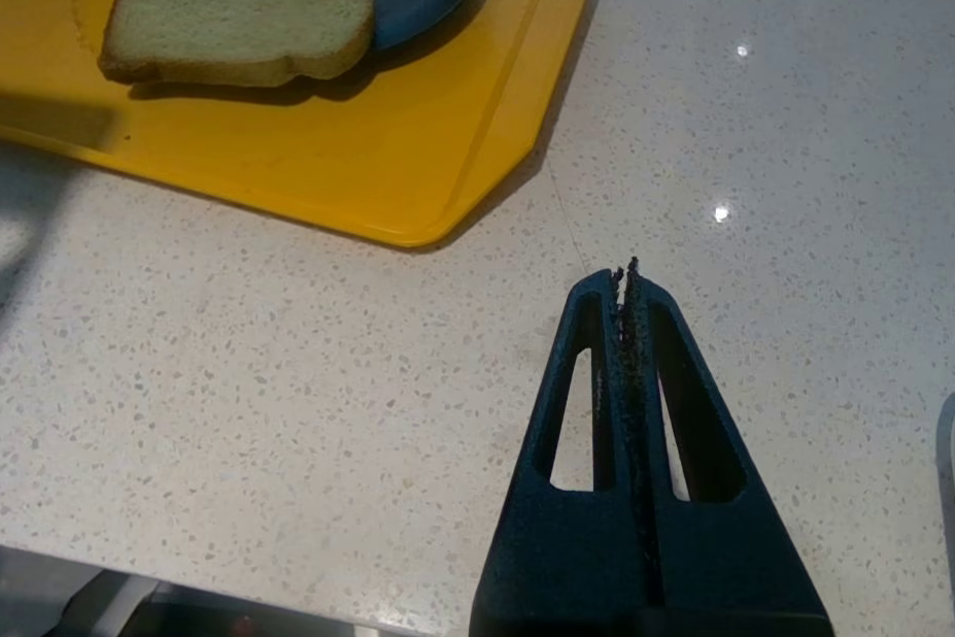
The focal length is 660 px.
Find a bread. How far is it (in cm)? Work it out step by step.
Location: (246, 21)
Opposite edges: (108, 21), (372, 21)
Apparent span = 372 - 108 = 264 px
Real span ≈ 13.1 cm
Depth = focal length · real span / apparent span = 660 · 13.1 / 264 = 32.8 cm
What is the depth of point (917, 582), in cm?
29.3
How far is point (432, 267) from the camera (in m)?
0.327
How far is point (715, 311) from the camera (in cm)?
32.8
